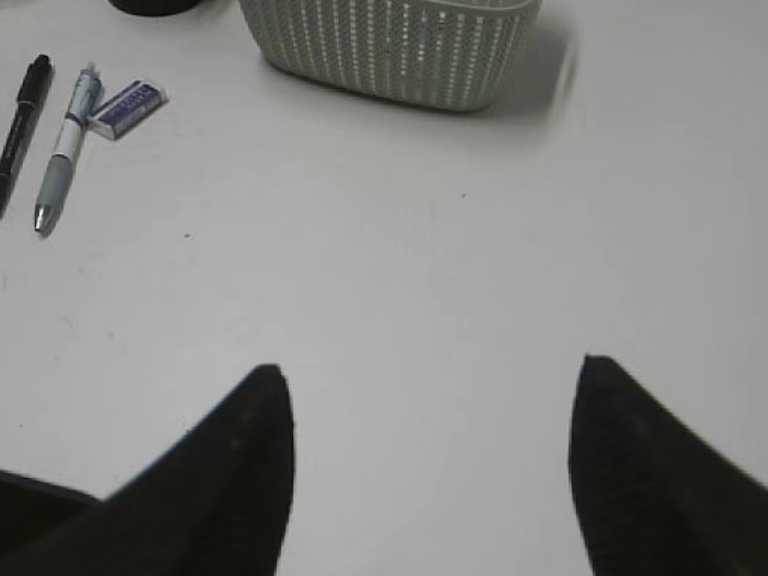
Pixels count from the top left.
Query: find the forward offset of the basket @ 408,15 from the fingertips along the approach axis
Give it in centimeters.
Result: 36.1 centimeters
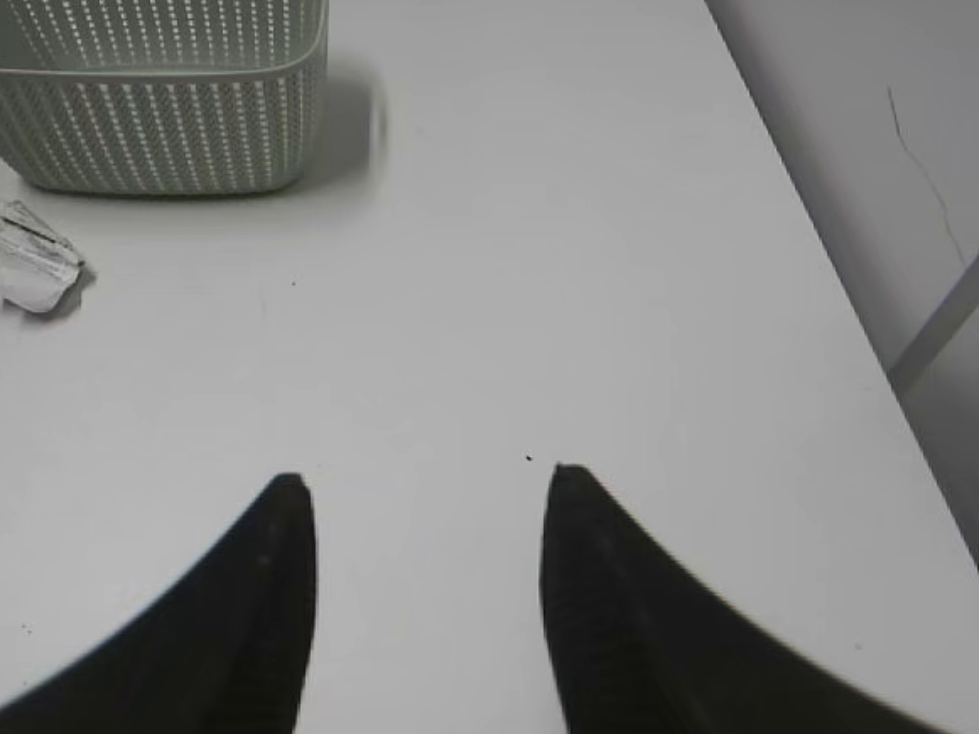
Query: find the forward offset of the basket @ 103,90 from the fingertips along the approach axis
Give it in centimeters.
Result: 34.4 centimeters
